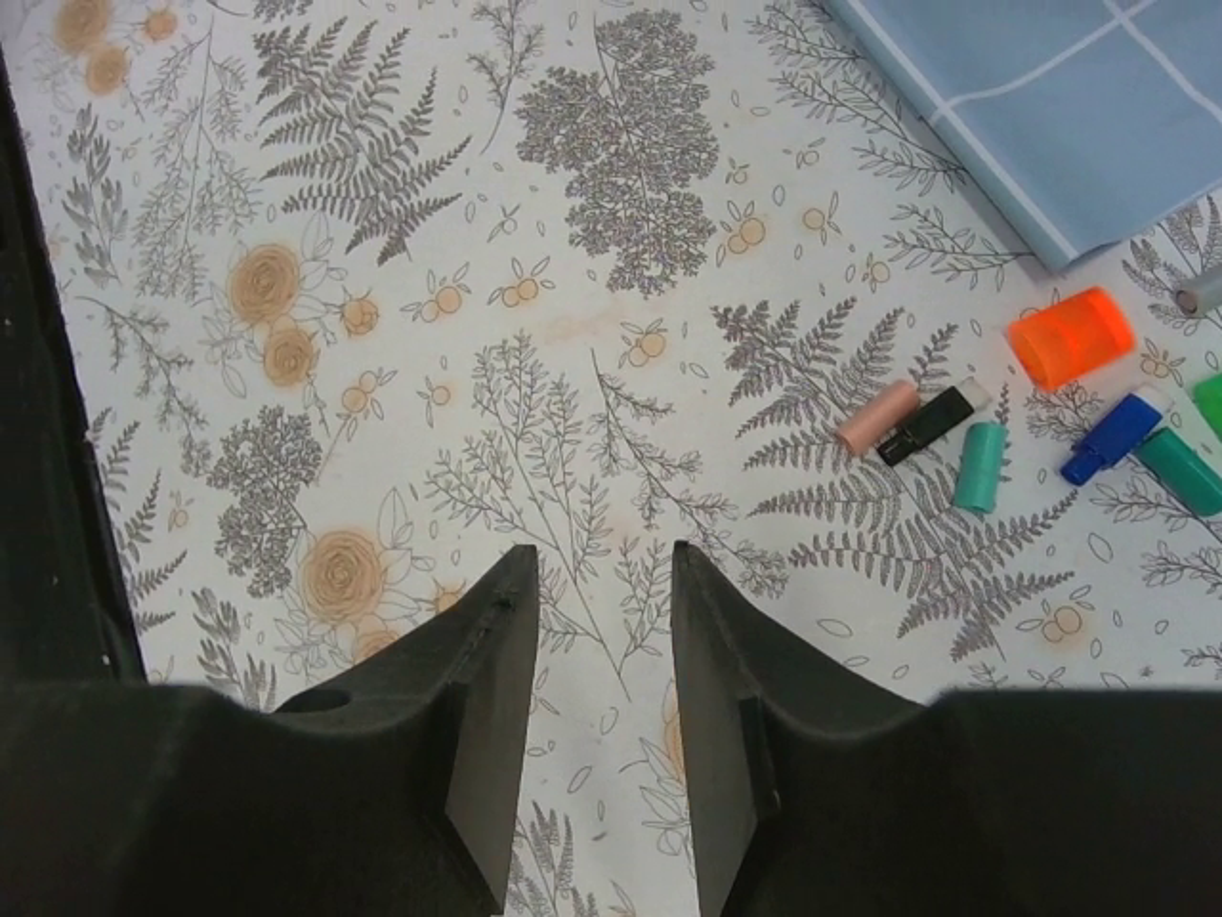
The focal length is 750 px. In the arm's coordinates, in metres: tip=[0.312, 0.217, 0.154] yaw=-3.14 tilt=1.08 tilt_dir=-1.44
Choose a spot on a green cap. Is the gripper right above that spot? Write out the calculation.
Green cap: at (1165, 453)
Going straight down, the gripper lands at: (694, 589)
Error right in the image ≈ 0.157 m
Error up in the image ≈ 0.043 m
Image right, in the arm's axes = (cos(yaw), sin(yaw)) = (cos(-3.14), sin(-3.14)) = (-1.000, -0.002)
Image up, in the arm's axes = (-sin(yaw), cos(yaw)) = (0.002, -1.000)
Move = error right · image right + error up · image up = 0.157 · (-1.000, -0.002) + 0.043 · (0.002, -1.000) = (-0.157, -0.043) m
Target = tip + move = (0.312, 0.217) + (-0.157, -0.043) = (0.155, 0.174) m
Distance to move = √((-0.157)² + (-0.043)²) = 0.163 m
Lined up (within 0.02 m)? 0.163 ≥ 0.02, so no
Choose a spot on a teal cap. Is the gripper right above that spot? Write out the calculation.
Teal cap: at (978, 482)
Going straight down, the gripper lands at: (694, 589)
Error right in the image ≈ 0.099 m
Error up in the image ≈ 0.035 m
Image right, in the arm's axes = (cos(yaw), sin(yaw)) = (cos(-3.14), sin(-3.14)) = (-1.000, -0.002)
Image up, in the arm's axes = (-sin(yaw), cos(yaw)) = (0.002, -1.000)
Move = error right · image right + error up · image up = 0.099 · (-1.000, -0.002) + 0.035 · (0.002, -1.000) = (-0.099, -0.035) m
Target = tip + move = (0.312, 0.217) + (-0.099, -0.035) = (0.213, 0.182) m
Distance to move = √((-0.099)² + (-0.035)²) = 0.105 m
Lined up (within 0.02 m)? 0.105 ≥ 0.02, so no
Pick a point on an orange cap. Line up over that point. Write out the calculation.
Orange cap: at (1075, 335)
Going straight down, the gripper lands at: (694, 589)
Error right in the image ≈ 0.133 m
Error up in the image ≈ 0.084 m
Image right, in the arm's axes = (cos(yaw), sin(yaw)) = (cos(-3.14), sin(-3.14)) = (-1.000, -0.002)
Image up, in the arm's axes = (-sin(yaw), cos(yaw)) = (0.002, -1.000)
Move = error right · image right + error up · image up = 0.133 · (-1.000, -0.002) + 0.084 · (0.002, -1.000) = (-0.133, -0.084) m
Target = tip + move = (0.312, 0.217) + (-0.133, -0.084) = (0.179, 0.133) m
Distance to move = √((-0.133)² + (-0.084)²) = 0.157 m
Lined up already (within 0.02 m)? 0.157 ≥ 0.02, so no
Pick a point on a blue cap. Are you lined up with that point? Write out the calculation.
Blue cap: at (1127, 425)
Going straight down, the gripper lands at: (694, 589)
Error right in the image ≈ 0.146 m
Error up in the image ≈ 0.052 m
Image right, in the arm's axes = (cos(yaw), sin(yaw)) = (cos(-3.14), sin(-3.14)) = (-1.000, -0.002)
Image up, in the arm's axes = (-sin(yaw), cos(yaw)) = (0.002, -1.000)
Move = error right · image right + error up · image up = 0.146 · (-1.000, -0.002) + 0.052 · (0.002, -1.000) = (-0.146, -0.052) m
Target = tip + move = (0.312, 0.217) + (-0.146, -0.052) = (0.166, 0.165) m
Distance to move = √((-0.146)² + (-0.052)²) = 0.155 m
Lined up (within 0.02 m)? 0.155 ≥ 0.02, so no
